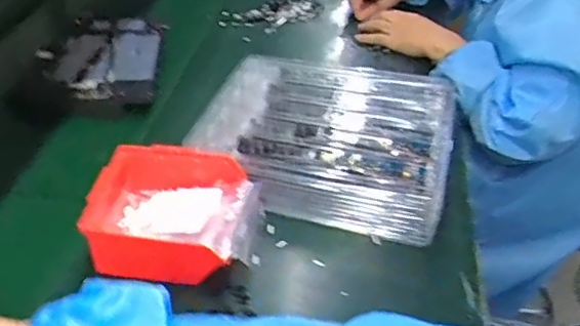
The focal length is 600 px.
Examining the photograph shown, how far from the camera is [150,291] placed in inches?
16.76

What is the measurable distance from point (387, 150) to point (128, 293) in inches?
12.33

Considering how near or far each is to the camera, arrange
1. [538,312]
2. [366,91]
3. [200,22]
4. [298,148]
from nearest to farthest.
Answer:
[298,148], [366,91], [200,22], [538,312]

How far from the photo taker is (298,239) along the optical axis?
61.3 centimetres

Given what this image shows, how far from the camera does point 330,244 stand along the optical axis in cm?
61.4

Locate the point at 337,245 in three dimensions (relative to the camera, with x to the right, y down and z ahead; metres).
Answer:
(0.049, 0.084, 0.612)

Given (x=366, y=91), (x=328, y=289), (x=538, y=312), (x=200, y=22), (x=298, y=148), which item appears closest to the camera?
(x=328, y=289)

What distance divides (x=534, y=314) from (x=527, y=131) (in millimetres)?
694

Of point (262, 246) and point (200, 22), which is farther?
point (200, 22)

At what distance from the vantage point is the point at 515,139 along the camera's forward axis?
771 millimetres

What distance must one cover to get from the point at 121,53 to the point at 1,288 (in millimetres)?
368

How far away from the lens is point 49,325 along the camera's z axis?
40.4 centimetres

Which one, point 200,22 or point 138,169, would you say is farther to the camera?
point 200,22

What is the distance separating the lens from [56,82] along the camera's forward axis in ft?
2.512

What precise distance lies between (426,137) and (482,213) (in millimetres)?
351

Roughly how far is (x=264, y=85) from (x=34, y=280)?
1.094ft

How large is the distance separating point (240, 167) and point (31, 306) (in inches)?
9.66

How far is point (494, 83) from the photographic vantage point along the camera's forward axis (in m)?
0.775

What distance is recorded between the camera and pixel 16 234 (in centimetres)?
58.0

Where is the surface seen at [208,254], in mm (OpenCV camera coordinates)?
(-71, 80, 524)

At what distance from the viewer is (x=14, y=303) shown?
1.916ft

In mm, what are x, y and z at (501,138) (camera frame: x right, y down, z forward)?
(273, -31, 774)

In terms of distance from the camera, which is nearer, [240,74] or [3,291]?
[3,291]
